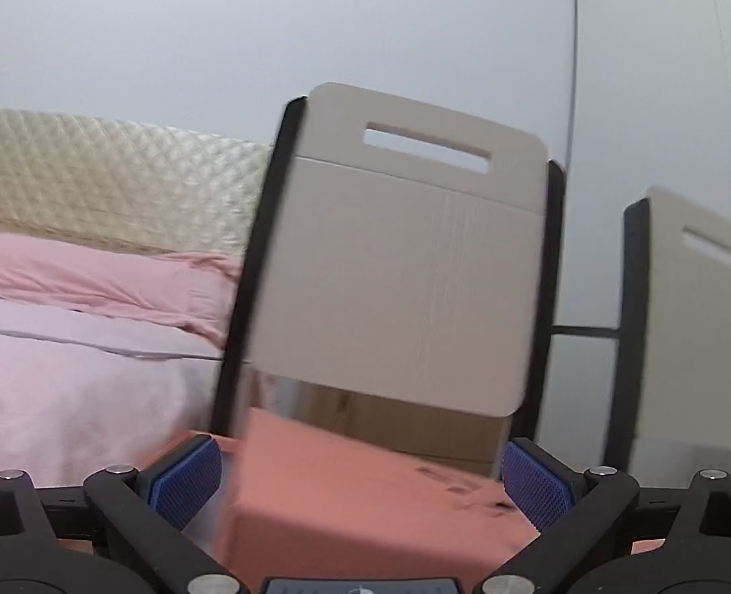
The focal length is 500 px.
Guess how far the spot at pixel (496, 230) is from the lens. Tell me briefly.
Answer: Looks like 0.540 m.
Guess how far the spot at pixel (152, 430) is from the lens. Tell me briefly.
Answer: Looks like 0.344 m.
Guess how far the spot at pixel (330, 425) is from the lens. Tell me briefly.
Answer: Looks like 0.892 m.
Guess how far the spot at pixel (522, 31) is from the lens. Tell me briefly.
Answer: Looks like 1.512 m.
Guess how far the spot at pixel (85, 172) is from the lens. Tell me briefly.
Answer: Looks like 1.154 m.
